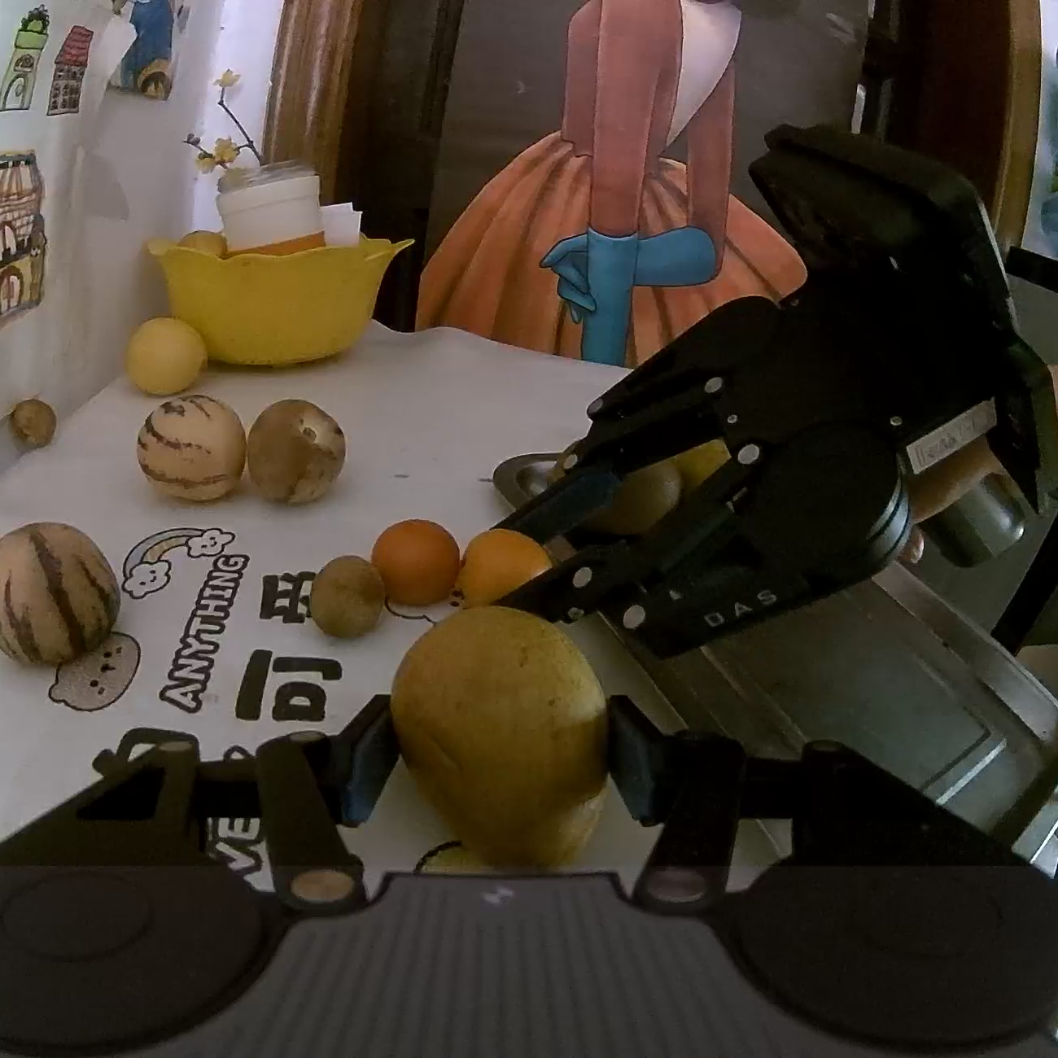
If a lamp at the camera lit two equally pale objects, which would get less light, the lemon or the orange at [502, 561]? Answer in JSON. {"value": "the lemon"}
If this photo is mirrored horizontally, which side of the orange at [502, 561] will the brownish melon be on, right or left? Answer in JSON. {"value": "right"}
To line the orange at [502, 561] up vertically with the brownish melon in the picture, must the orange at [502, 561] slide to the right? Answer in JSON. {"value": "no"}
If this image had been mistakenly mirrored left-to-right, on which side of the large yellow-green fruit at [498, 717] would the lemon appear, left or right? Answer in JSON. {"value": "right"}
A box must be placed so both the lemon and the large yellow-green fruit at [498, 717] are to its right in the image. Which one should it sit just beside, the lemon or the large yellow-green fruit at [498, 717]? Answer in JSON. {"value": "the lemon"}
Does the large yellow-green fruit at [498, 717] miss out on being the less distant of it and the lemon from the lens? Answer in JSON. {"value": "no"}
